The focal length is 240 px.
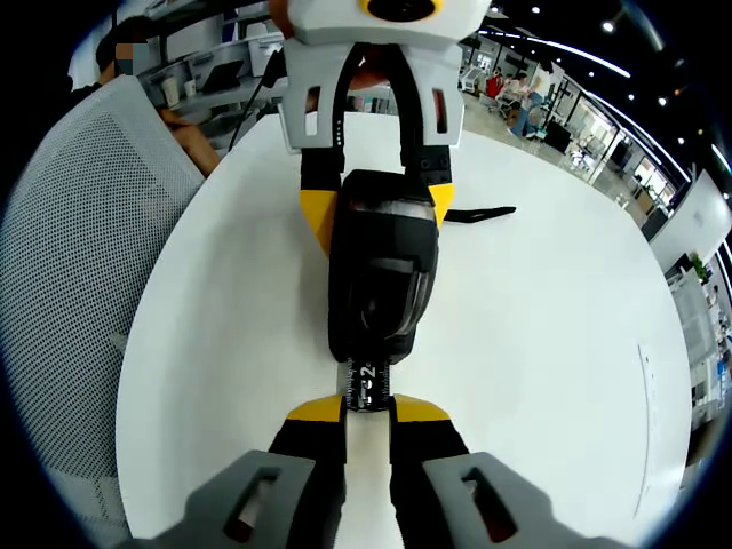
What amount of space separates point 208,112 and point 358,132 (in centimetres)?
166.4

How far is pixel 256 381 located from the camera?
0.406 ft

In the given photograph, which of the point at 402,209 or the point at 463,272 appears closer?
the point at 402,209

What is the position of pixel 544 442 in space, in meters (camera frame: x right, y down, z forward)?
(0.129, 0.117, 0.113)

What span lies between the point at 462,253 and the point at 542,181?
0.310 metres

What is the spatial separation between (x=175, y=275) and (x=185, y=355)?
72mm

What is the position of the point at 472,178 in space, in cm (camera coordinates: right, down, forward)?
(13.3, -13.3, 27.0)

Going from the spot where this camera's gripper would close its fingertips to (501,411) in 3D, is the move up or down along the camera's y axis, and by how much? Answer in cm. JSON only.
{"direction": "down", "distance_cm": 2.4}

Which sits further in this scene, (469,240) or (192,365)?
(469,240)

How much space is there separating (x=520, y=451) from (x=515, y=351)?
76 millimetres

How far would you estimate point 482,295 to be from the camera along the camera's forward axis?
0.174 m

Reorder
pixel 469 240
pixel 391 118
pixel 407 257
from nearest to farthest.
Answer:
1. pixel 407 257
2. pixel 469 240
3. pixel 391 118

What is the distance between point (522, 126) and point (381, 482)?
4.498 m

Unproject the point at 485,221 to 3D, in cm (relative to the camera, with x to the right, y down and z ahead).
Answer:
(12.0, -6.3, 22.5)

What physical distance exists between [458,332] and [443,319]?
14mm

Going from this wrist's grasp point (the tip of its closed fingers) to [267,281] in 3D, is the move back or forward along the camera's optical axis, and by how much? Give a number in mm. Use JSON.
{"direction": "forward", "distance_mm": 34}

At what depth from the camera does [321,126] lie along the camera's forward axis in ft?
0.338

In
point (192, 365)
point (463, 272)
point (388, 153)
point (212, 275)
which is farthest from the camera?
point (388, 153)

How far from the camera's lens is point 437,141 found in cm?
11.0

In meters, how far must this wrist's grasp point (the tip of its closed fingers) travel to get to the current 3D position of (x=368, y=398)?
0.011

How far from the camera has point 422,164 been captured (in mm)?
118

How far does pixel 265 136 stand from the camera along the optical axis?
28.6 centimetres

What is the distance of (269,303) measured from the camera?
15.2 centimetres

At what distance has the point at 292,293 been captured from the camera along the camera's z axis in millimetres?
158

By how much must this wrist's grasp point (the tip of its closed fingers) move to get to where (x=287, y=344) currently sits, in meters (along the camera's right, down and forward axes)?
(-0.054, -0.024, 0.013)

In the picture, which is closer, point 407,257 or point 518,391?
point 407,257

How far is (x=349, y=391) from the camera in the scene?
11.7 centimetres
